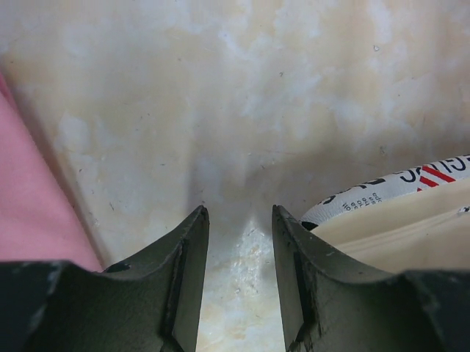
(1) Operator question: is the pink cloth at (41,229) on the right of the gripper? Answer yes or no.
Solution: No
